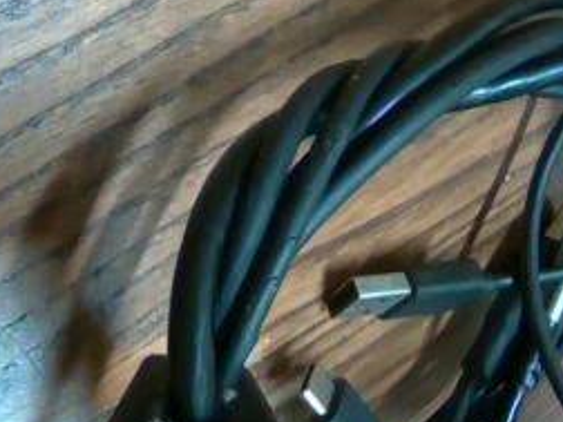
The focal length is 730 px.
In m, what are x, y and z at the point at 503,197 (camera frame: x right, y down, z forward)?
(0.051, -0.004, 0.174)

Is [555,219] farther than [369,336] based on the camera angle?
Yes

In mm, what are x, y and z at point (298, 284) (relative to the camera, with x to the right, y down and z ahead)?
(3, 14, 144)

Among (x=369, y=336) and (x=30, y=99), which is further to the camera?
(x=369, y=336)

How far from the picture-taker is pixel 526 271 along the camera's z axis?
0.573ft

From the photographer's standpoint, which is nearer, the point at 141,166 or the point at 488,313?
the point at 141,166

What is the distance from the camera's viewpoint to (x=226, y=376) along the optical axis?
87 mm

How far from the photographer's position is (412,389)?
18.1cm

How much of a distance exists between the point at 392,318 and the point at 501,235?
0.038m

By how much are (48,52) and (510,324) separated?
12.7 centimetres

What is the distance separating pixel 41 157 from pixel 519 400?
132 millimetres

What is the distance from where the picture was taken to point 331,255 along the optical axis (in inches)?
5.76

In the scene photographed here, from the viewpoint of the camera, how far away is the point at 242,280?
0.088 m

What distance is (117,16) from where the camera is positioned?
0.329 ft

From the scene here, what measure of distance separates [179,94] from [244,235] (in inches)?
1.34

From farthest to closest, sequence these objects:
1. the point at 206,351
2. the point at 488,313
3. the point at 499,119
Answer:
the point at 488,313 → the point at 499,119 → the point at 206,351

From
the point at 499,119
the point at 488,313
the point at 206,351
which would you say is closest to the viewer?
the point at 206,351

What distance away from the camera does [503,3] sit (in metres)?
0.117

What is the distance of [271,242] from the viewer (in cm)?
8.9

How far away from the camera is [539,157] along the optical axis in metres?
0.174

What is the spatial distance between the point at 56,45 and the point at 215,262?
0.038 metres

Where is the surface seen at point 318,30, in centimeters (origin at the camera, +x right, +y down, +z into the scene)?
(0.6, -3.1, 12.3)

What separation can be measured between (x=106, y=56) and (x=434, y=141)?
0.249 ft
